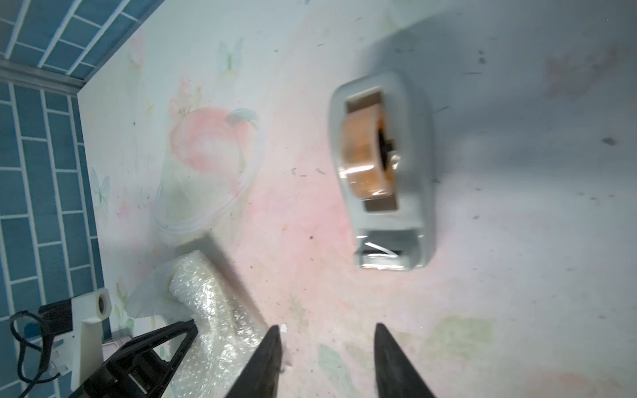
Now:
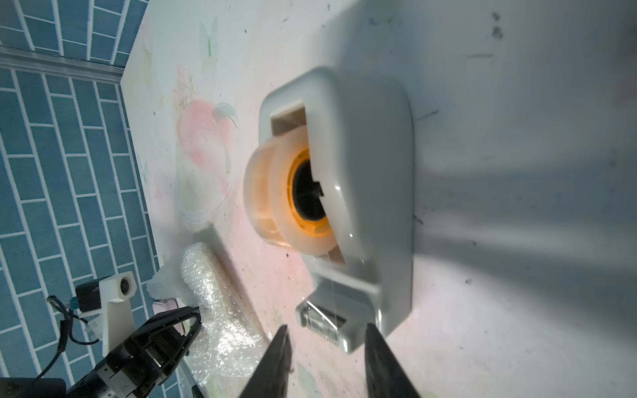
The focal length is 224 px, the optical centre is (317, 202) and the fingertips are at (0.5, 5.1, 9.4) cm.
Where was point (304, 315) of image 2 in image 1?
[363, 256]
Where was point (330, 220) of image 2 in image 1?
[395, 170]
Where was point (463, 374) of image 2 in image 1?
[477, 290]
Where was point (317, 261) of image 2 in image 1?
[368, 216]
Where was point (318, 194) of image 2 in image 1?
[388, 153]
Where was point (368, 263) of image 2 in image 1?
[417, 203]
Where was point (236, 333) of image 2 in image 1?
[242, 336]
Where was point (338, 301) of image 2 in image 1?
[389, 244]
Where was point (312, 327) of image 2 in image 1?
[371, 265]
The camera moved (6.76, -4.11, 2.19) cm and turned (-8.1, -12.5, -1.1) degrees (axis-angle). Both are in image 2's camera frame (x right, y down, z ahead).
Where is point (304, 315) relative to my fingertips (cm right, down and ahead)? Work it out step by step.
Same point in image 1: (363, 256)
Lens distortion: small
Corrected for the turn = (363, 256) rotated by (8.1, 12.5, 1.1) degrees = (415, 227)
Parallax in x = 415 − 304 = 111 px
Pixels from centre = 415 − 317 = 98 px
Depth = (focal length × move right − pixels from centre × move ahead) ÷ parallax = (224 × 6.76 − 98 × 2.19) ÷ 111 = (1514.24 − 214.62) ÷ 111 = 1299.62 ÷ 111 = 11.7 cm
Right of the camera ≈ -0.7 cm
Down from the camera ≈ 5.5 cm
Offset = (right, down, depth) − fingertips = (-0.7, 5.5, 11.7) − (0.5, 5.1, 9.4) = (-1.2, 0.4, 2.3) cm
Is that point where the fingertips would close? no
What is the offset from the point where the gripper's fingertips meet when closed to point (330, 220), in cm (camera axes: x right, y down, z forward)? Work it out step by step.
Same point in image 1: (395, 170)
Lens distortion: small
Corrected for the turn = (395, 170) rotated by (8.1, 12.5, 1.1) degrees = (460, 133)
Parallax in x = 460 − 330 = 130 px
Pixels from centre = 460 − 317 = 143 px
Depth = (focal length × move right − pixels from centre × move ahead) ÷ parallax = (224 × 6.76 − 143 × 2.19) ÷ 130 = (1514.24 − 313.17) ÷ 130 = 1201.07 ÷ 130 = 9.2 cm
Right of the camera = (x − centre x) × depth ÷ focal length = (330 − 317) × 9.2 ÷ 224 = 0.5 cm
Down from the camera = (y − centre y) × depth ÷ focal length = (220 − 202) × 9.2 ÷ 224 = 0.7 cm
Offset = (right, down, depth) − fingertips = (0.5, 0.7, 9.2) − (0.5, 5.1, 9.4) = (0.0, -4.4, -0.2) cm
Is that point where the fingertips would close? no
